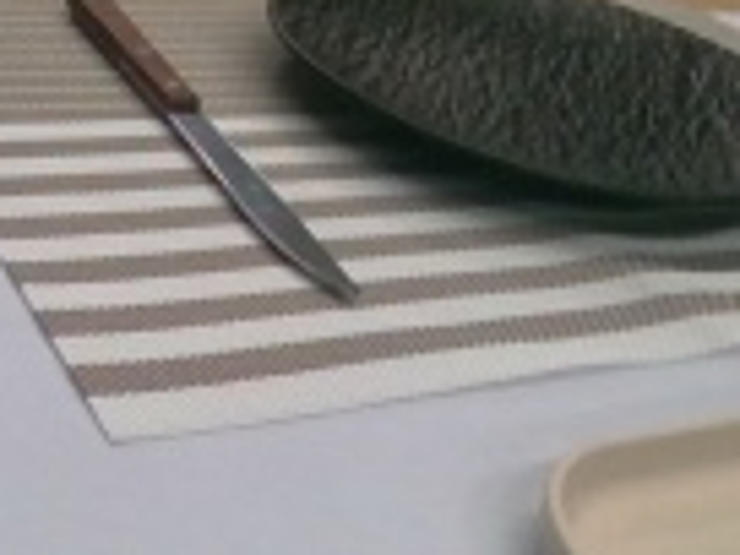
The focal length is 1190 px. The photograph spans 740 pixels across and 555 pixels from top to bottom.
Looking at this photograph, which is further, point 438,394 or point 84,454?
point 438,394

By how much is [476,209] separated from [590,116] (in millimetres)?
96

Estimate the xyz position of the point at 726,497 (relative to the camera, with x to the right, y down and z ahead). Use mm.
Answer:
(78, 50, 298)

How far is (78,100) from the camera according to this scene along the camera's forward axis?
389 mm

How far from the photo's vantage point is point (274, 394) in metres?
0.284

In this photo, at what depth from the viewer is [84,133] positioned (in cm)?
37.0

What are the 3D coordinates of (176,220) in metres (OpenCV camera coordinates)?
(-0.056, -0.016, 0.340)

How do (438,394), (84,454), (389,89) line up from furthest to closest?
(389,89) > (438,394) > (84,454)

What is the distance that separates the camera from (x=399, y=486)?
10.65 inches

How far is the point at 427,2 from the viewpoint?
0.521 metres

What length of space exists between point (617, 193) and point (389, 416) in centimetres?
13.8

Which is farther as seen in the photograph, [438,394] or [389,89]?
[389,89]

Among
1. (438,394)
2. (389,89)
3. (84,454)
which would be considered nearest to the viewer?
(84,454)

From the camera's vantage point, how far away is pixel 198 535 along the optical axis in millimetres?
238

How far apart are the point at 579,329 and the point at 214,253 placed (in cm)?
10.3

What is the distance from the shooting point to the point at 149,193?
1.146ft

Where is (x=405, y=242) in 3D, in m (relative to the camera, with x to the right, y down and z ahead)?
(0.009, -0.011, 0.367)

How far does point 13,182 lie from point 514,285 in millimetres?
149

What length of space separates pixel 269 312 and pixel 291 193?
71mm

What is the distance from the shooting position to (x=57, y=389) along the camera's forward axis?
263 mm

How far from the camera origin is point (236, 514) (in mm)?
246

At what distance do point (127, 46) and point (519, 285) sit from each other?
0.162 meters
